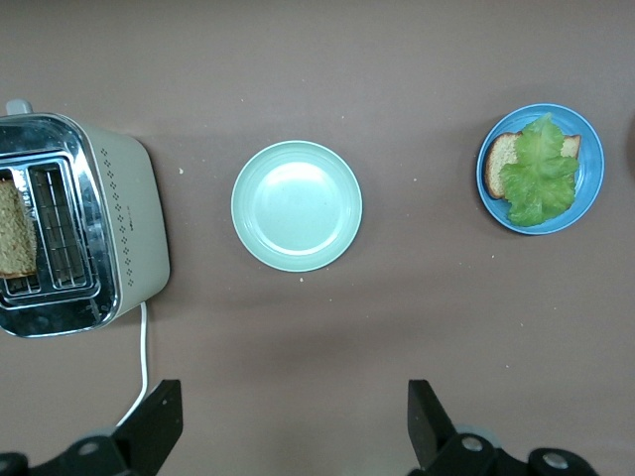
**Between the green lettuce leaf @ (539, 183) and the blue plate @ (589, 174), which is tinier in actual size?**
The green lettuce leaf

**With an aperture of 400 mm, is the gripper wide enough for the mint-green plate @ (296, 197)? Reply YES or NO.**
YES

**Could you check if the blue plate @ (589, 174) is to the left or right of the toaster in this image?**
Right

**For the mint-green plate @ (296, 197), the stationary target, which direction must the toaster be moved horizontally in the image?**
Right

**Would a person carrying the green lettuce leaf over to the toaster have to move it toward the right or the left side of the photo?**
Left

